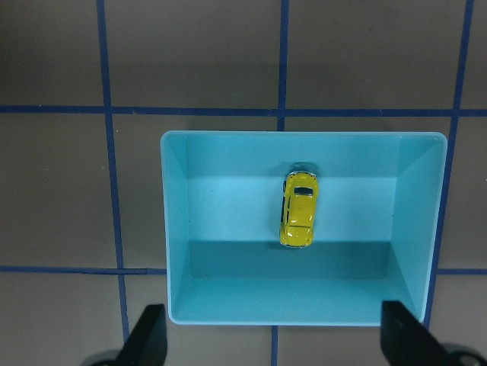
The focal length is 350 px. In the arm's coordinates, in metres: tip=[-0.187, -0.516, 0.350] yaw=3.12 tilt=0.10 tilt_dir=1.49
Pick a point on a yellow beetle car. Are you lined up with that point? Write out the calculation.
Yellow beetle car: at (300, 187)
Spot straight below the gripper: (255, 177)
Gap right in the image ≈ 0.060 m
Gap up in the image ≈ -0.010 m
Image right, in the arm's axes = (cos(yaw), sin(yaw)) = (cos(3.12), sin(3.12)) = (-1.000, 0.022)
Image up, in the arm's axes = (-sin(yaw), cos(yaw)) = (-0.022, -1.000)
Move = gap right × image right + gap up × image up = 0.060 × (-1.000, 0.022) + (-0.010) × (-0.022, -1.000) = (-0.060, 0.011) m
New position = tip + move = (-0.187, -0.516) + (-0.060, 0.011) = (-0.247, -0.505) m
Distance to move = √((-0.060)² + 0.011²) = 0.061 m
Lined up (within 0.02 m)? 0.061 ≥ 0.02, so no
